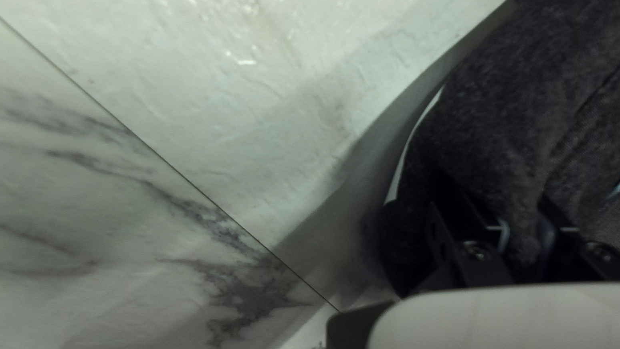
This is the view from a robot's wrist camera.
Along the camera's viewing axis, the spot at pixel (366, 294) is 0.26 m out.
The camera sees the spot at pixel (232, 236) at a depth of 0.16 m.
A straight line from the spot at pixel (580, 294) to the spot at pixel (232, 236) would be 0.11 m long.
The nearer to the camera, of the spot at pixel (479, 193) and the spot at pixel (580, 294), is the spot at pixel (580, 294).
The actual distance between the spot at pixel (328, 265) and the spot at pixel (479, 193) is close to 0.10 m.
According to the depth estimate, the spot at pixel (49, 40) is 0.09 m from the camera.
